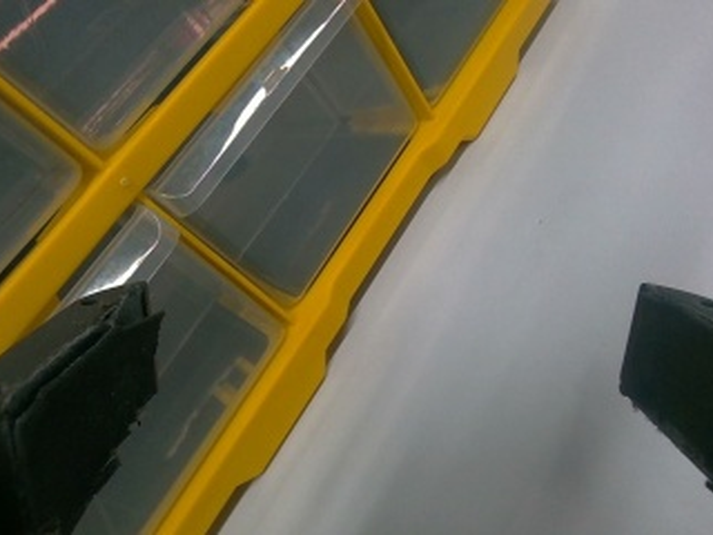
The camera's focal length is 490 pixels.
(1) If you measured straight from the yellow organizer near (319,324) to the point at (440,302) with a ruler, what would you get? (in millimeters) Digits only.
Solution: 52
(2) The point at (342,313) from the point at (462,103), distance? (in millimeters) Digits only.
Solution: 119
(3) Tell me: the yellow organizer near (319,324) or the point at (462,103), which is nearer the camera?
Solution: yellow organizer near (319,324)
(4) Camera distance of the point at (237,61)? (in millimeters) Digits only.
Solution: 166
